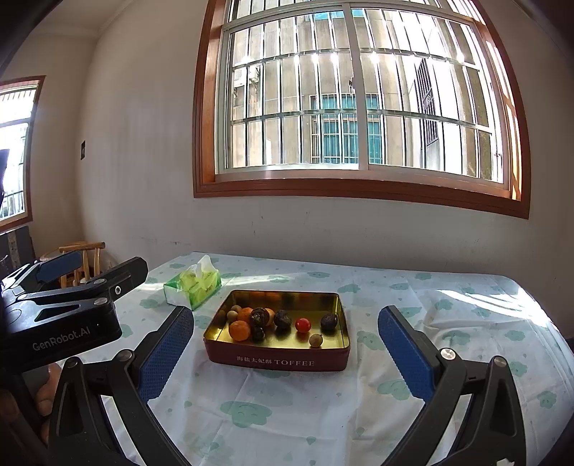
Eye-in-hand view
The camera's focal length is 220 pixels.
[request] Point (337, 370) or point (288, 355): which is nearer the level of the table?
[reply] point (337, 370)
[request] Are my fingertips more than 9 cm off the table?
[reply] yes
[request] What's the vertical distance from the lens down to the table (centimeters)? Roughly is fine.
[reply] 28 cm
